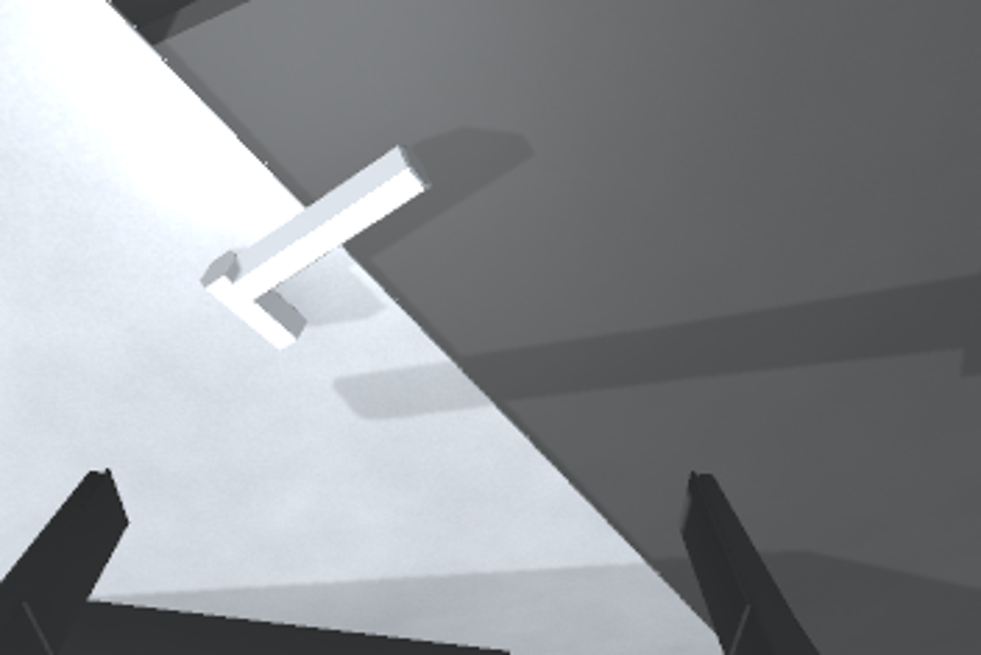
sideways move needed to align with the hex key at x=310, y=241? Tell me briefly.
1.2 centimetres to the left, roughly.

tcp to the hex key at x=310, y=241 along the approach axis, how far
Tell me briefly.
It's 0.8 centimetres.

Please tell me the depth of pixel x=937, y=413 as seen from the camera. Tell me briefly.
About 16.5 centimetres from the camera.

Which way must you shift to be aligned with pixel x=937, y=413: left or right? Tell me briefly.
Hmm, right.

